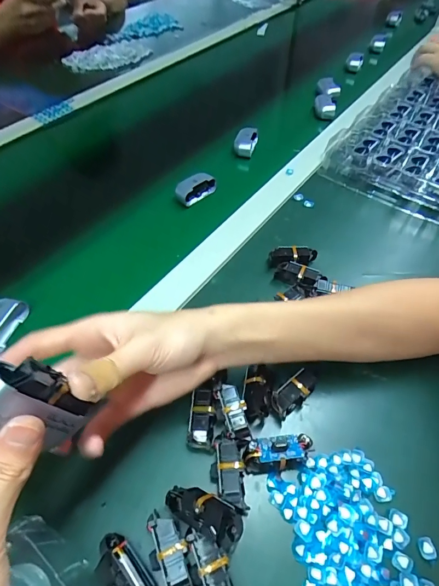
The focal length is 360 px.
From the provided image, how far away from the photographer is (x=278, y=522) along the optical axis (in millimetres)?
266

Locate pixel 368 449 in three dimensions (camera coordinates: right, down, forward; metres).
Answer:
(0.122, 0.128, 0.298)

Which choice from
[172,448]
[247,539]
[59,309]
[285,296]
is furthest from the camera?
[59,309]

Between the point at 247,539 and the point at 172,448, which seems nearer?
the point at 247,539

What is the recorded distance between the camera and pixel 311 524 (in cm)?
26.2

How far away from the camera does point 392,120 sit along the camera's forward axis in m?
0.574

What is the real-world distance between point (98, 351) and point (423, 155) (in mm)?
510

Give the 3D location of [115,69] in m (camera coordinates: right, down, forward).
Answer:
(-0.224, -0.484, 0.787)

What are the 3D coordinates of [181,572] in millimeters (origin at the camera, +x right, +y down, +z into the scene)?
(-24, 179, 233)

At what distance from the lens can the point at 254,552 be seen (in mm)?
257

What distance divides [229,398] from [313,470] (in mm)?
85

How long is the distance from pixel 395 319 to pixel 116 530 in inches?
10.69

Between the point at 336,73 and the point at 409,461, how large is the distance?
2.537ft

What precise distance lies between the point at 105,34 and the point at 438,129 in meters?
0.803

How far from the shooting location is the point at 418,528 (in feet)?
0.863

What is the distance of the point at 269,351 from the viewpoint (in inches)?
11.46

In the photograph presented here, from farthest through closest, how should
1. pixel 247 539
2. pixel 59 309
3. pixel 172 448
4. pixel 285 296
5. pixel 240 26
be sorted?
1. pixel 240 26
2. pixel 59 309
3. pixel 285 296
4. pixel 172 448
5. pixel 247 539

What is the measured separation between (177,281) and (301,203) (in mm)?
207

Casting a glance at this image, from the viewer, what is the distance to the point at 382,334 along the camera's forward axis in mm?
305

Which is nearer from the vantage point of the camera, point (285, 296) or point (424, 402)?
point (424, 402)

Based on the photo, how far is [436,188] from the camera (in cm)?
46.8

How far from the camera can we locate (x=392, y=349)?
312 mm
